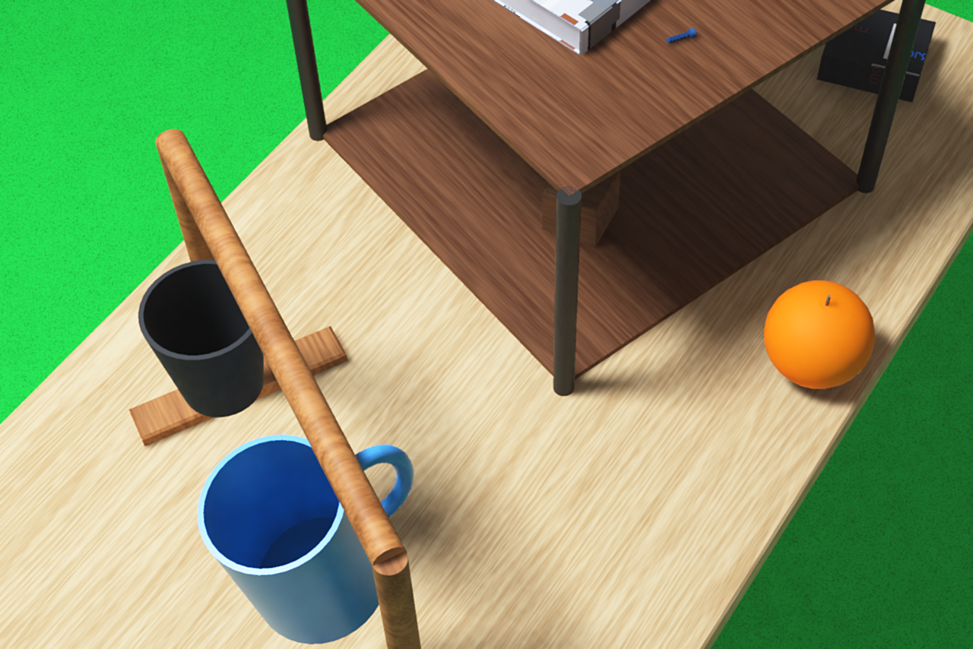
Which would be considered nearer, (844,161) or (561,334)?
(561,334)

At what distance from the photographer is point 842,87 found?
4.257 ft

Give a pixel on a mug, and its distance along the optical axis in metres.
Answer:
(285, 522), 0.884 metres

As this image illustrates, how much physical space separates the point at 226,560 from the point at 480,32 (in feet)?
1.418

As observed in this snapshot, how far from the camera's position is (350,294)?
1182 mm

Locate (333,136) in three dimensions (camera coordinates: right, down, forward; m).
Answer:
(-0.127, -0.156, 1.272)

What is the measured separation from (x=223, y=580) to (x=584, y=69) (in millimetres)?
422

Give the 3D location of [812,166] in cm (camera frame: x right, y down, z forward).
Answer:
(26.3, -12.8, 123.9)

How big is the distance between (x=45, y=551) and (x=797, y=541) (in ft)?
3.148

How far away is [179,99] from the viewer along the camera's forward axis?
2.184 meters

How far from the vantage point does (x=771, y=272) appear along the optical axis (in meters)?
1.184

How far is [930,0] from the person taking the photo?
7.428ft

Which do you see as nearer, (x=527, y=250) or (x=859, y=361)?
(x=859, y=361)

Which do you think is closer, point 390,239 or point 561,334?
point 561,334

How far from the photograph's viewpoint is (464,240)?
120.3cm

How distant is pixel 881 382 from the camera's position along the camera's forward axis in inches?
73.74

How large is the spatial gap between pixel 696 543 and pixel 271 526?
32.0cm

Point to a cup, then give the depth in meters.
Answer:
(198, 327), 0.922 meters

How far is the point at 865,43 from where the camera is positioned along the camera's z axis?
1285 millimetres
